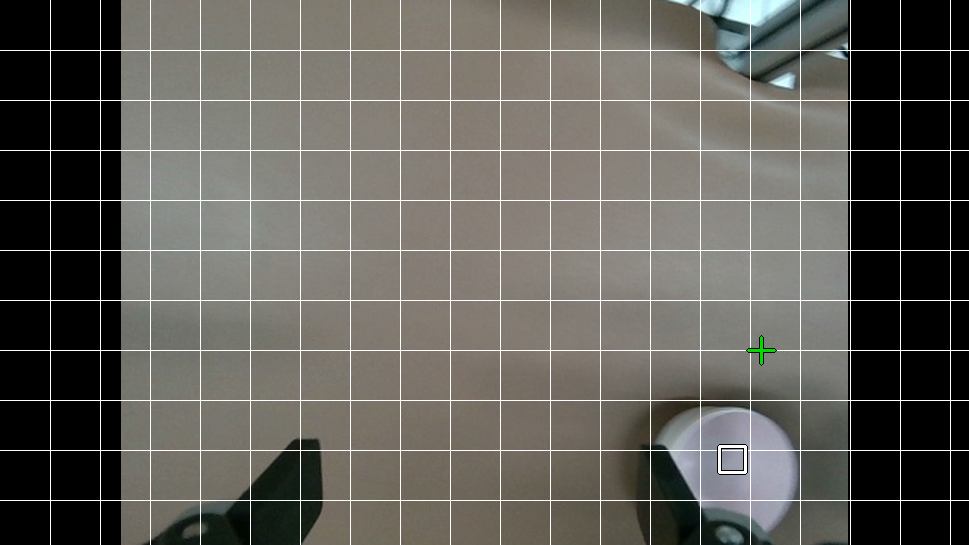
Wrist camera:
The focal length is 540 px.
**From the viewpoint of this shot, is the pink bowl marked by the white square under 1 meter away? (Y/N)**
Y

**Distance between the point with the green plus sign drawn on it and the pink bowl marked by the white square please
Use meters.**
0.107

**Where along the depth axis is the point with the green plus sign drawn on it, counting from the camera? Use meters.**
0.500

